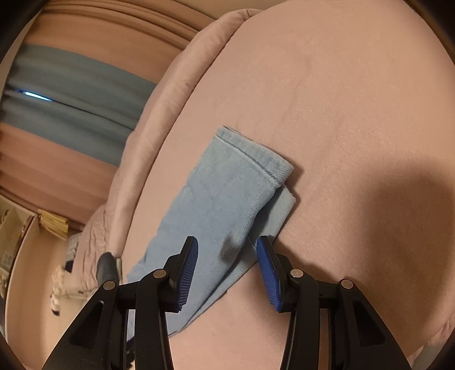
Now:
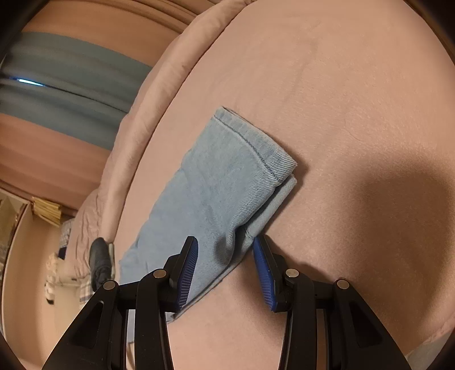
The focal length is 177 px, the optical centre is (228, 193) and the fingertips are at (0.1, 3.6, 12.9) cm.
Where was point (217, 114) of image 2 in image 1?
[219, 132]
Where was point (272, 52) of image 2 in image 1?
[270, 70]
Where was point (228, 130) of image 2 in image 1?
[229, 146]
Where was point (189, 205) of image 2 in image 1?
[194, 217]
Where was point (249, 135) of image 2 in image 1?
[248, 149]
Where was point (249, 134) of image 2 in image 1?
[247, 147]
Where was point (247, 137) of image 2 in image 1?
[246, 150]
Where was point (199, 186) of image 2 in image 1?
[203, 198]
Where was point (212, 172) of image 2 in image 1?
[214, 184]
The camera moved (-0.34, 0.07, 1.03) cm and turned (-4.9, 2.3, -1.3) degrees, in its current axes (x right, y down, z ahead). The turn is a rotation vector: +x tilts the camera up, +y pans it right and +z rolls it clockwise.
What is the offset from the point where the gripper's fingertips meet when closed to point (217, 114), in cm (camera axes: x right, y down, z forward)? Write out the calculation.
In image 1: (219, 132)
Lens distortion: small
Without the rotation = (219, 132) rotated by (4.9, -2.3, 1.3) degrees = (213, 114)
Shift in x = 213 - 217 = -4 px, too small to triangulate
Depth by eye ≈ 19.3 cm
Right of the camera ≈ -1.2 cm
Down from the camera ≈ -9.3 cm
Offset = (right, down, depth) - fingertips = (-1.2, -9.3, 19.3) - (0.1, 3.6, 12.9) = (-1.3, -12.9, 6.4) cm
Is that point where the fingertips would close? no
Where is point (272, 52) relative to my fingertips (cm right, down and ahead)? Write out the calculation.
In image 1: (270, 70)
Lens distortion: too large to triangulate
Depth by eye ≈ 15.6 cm
Right of the camera ≈ 5.3 cm
Down from the camera ≈ -16.9 cm
Offset = (right, down, depth) - fingertips = (5.3, -16.9, 15.6) - (0.1, 3.6, 12.9) = (5.2, -20.5, 2.7) cm
Is that point where the fingertips would close? no
